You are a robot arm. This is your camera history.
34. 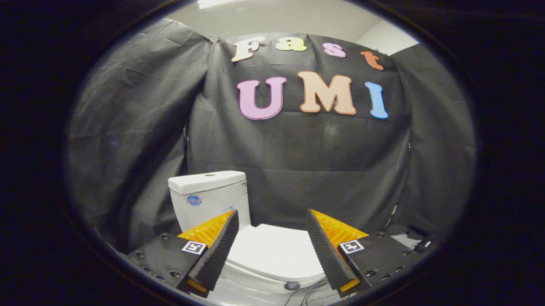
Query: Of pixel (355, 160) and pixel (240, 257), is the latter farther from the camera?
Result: no
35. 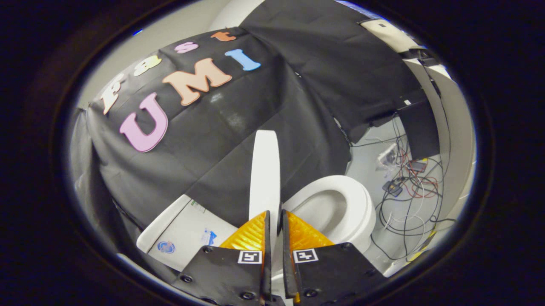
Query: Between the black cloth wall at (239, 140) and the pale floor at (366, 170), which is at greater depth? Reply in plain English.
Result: The pale floor sits farther back.
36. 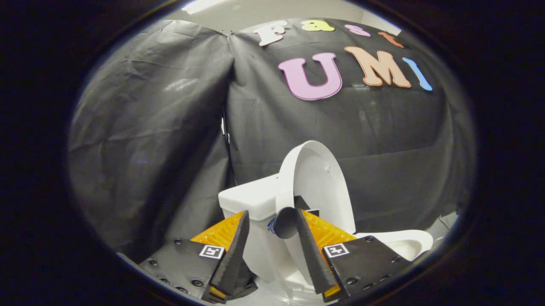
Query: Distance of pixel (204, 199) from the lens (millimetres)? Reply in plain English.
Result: Looks like 476 mm.
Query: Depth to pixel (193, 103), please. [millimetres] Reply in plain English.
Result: Its depth is about 466 mm.
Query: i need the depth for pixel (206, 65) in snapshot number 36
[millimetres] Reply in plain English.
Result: Roughly 493 mm.
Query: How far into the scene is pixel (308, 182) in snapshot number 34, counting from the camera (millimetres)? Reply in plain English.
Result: Looks like 772 mm.
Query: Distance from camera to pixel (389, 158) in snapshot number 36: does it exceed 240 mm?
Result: yes
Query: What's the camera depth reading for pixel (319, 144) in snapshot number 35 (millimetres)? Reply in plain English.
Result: Pixel (319, 144) in snapshot number 35 sits about 958 mm away.
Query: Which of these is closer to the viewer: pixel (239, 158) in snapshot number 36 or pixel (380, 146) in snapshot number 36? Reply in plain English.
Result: Pixel (380, 146) in snapshot number 36, it seems.
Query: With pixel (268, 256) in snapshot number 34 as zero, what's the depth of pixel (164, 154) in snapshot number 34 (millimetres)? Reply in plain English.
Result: Depth difference is 258 mm.
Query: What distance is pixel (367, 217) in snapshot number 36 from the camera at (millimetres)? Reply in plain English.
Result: 551 mm from the camera.
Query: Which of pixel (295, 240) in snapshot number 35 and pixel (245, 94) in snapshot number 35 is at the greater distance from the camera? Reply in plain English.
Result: It would be pixel (245, 94) in snapshot number 35.
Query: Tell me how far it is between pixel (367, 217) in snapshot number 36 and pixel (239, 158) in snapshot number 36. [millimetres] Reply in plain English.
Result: I'd say 769 mm.
